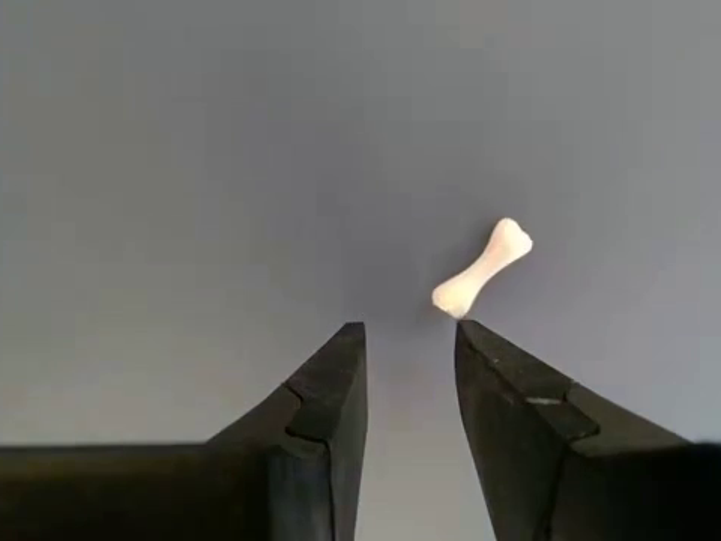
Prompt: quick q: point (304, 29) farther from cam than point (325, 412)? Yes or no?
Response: Yes

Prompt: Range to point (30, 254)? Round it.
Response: 10cm or so.

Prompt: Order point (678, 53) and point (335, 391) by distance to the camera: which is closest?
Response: Point (335, 391) is nearer.

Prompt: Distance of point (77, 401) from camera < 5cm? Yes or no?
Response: No

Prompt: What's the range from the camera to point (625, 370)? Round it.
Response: Its depth is about 13cm.

